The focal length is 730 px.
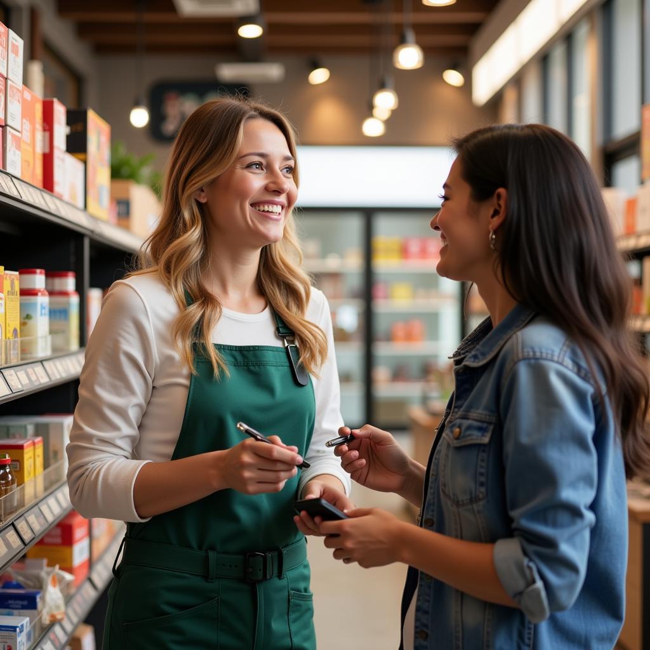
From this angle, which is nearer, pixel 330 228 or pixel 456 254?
pixel 456 254

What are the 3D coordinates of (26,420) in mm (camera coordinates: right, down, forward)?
(-997, 319, 2434)

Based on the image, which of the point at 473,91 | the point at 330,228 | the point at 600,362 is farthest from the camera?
the point at 330,228

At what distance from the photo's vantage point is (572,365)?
116 centimetres

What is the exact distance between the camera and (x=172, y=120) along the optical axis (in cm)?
857

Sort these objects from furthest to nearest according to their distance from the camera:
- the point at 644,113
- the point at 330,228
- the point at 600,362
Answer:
the point at 330,228 → the point at 644,113 → the point at 600,362

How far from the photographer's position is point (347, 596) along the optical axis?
14.0 feet

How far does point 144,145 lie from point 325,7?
2.84 m

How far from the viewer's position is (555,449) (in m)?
1.10

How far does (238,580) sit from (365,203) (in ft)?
25.9

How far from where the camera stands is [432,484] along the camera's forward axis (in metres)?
1.36

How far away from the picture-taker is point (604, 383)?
1187 mm

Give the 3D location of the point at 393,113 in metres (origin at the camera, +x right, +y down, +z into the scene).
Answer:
(0.83, -2.56, 8.81)

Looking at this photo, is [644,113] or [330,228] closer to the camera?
[644,113]

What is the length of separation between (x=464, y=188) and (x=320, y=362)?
2.23 ft

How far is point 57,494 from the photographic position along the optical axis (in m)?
2.29

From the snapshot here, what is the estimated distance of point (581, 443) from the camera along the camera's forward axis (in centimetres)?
111

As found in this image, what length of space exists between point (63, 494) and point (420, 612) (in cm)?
144

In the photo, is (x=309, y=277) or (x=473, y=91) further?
(x=473, y=91)

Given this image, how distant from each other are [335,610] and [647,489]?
1776 mm

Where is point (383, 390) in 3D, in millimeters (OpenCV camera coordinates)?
(760, 851, 9531)

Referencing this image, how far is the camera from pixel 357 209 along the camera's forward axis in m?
9.12

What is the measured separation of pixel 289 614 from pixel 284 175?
1087 millimetres
